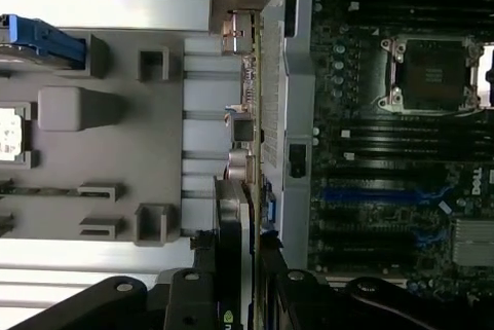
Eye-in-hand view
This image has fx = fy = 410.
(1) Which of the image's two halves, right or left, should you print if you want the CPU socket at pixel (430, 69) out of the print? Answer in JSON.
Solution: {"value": "left"}
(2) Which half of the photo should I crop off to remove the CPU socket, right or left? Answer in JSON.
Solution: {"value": "right"}
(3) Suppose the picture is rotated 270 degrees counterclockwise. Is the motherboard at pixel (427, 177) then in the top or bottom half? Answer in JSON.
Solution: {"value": "bottom"}
